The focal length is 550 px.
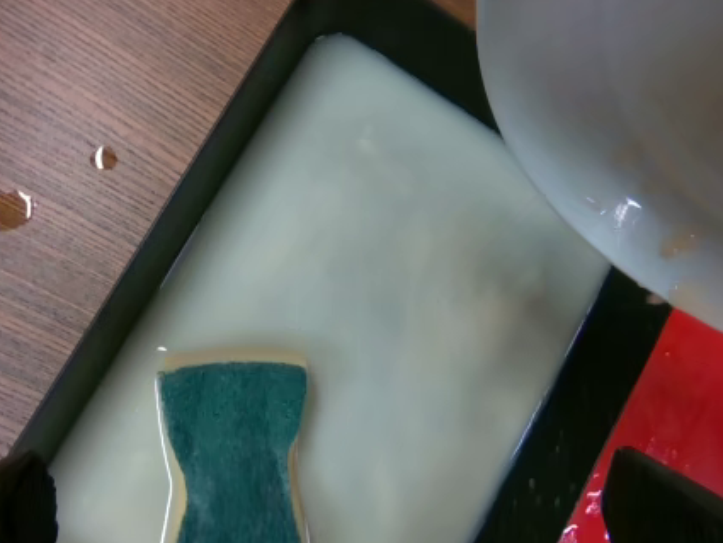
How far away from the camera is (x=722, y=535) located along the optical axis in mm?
69

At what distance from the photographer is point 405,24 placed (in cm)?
22.3

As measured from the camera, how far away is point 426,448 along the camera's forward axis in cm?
23.8

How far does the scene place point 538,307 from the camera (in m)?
0.255

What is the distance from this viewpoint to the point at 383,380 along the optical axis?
236mm

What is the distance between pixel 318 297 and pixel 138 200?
0.275ft

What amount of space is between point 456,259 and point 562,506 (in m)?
0.107

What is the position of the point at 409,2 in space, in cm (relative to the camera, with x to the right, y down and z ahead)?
(1.8, -10.2, 21.3)

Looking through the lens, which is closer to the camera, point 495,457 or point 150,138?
point 150,138

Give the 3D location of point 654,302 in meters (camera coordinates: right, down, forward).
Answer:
(0.119, 0.013, 0.232)

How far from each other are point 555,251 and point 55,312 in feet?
0.710

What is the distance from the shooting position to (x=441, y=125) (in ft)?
0.820

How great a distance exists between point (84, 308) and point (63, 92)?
88 millimetres

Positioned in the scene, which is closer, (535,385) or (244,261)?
(244,261)

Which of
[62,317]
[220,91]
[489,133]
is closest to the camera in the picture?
[62,317]

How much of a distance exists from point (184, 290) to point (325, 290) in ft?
0.191

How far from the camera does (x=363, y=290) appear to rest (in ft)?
0.779

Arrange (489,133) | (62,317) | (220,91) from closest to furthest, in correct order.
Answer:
(62,317), (220,91), (489,133)

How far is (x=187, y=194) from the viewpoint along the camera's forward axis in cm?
19.6

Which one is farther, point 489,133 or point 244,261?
point 489,133

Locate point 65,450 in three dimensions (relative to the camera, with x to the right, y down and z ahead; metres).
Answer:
(-0.115, 0.069, 0.205)

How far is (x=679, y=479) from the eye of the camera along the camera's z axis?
82 millimetres
